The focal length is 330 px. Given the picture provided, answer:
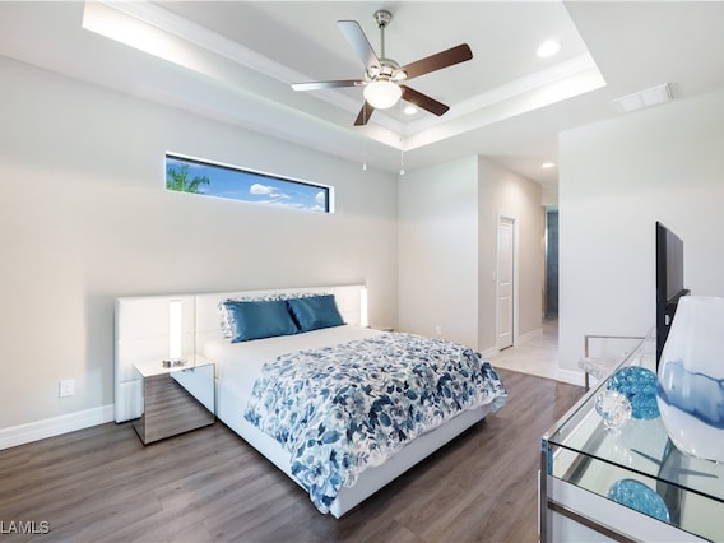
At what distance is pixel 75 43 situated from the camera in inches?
91.6

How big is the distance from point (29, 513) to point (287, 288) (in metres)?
2.65

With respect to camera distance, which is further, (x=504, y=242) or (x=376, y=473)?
(x=504, y=242)

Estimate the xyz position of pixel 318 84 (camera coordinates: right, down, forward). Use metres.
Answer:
(-0.31, -1.33, 2.37)

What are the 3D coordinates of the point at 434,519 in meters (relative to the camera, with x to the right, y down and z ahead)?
(0.38, 1.31, 1.73)

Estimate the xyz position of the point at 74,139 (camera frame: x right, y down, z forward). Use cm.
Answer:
(-233, -107, 273)

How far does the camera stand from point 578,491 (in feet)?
3.13

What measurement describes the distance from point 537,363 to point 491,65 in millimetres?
3592

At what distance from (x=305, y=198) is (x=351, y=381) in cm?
300

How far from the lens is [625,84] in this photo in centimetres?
266

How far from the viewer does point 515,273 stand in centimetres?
539

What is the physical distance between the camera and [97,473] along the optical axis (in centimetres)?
215

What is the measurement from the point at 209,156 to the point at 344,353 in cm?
251

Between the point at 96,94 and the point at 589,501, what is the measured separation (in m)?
4.06

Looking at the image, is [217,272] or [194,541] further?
[217,272]

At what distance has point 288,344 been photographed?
2.93 meters

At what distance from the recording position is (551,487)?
98 centimetres

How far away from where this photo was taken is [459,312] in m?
4.63

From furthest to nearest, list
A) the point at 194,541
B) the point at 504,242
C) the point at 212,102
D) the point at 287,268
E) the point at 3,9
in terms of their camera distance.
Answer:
the point at 504,242
the point at 287,268
the point at 212,102
the point at 3,9
the point at 194,541

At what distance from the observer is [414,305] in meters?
5.25

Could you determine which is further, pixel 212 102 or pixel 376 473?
pixel 212 102

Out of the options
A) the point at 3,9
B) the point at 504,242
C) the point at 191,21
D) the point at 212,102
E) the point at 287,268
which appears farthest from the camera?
the point at 504,242

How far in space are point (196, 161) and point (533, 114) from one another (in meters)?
3.44
